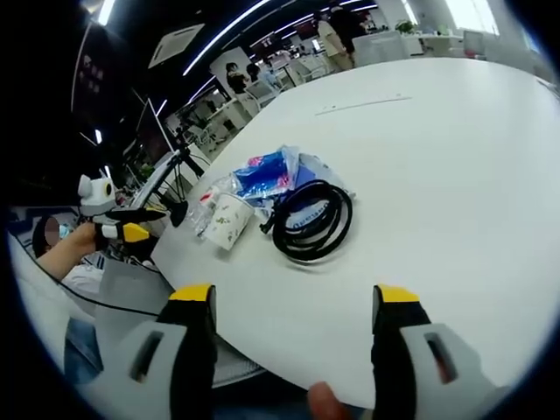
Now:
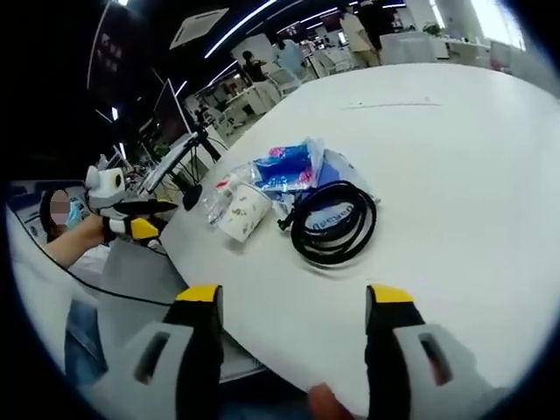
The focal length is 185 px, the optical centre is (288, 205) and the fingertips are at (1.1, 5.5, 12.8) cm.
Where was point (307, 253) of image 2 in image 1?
[289, 252]
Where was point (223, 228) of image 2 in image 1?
[209, 238]
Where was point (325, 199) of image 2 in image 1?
[303, 200]
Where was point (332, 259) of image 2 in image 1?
[313, 255]
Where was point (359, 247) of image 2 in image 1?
[337, 240]
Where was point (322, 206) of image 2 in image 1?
[301, 206]
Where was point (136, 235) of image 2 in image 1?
[129, 239]
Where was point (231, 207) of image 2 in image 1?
[215, 217]
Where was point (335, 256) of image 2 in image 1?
[315, 252]
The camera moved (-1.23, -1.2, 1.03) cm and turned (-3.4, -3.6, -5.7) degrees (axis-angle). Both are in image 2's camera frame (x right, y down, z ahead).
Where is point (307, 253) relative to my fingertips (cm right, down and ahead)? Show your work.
Same point in image 1: (289, 252)
Lens distortion: small
Corrected for the turn = (289, 252) rotated by (3.4, 3.6, 5.7) degrees = (296, 241)
Shift in y = 241 - 253 = -12 px
Pixels from centre = 241 - 205 = 36 px
Depth = (focal length · move down - pixels from centre · move ahead) / shift = (185 · (-1.2) - 36 · 1.03) / (-12) = (-222 - 37.08) / (-12) = -259.08 / (-12) = 21.6 cm
Right of the camera ≈ 2.3 cm
Down from the camera ≈ 5.8 cm
Offset = (right, down, depth) - fingertips = (2.3, 5.8, 21.6) - (1.1, 5.5, 12.8) = (1.2, 0.3, 8.8) cm
Would closing now pinch that exact spot? no
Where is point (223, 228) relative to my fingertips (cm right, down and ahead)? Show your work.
Same point in image 1: (209, 238)
Lens distortion: small
Corrected for the turn = (209, 238) rotated by (3.4, 3.6, 5.7) degrees = (221, 219)
Shift in y = 219 - 228 = -9 px, too small to triangulate
Depth by eye ≈ 26.5 cm
Right of the camera ≈ -9.9 cm
Down from the camera ≈ 3.6 cm
Offset = (right, down, depth) - fingertips = (-9.9, 3.6, 26.5) - (1.1, 5.5, 12.8) = (-11.0, -1.9, 13.7) cm
Would closing now pinch that exact spot? no
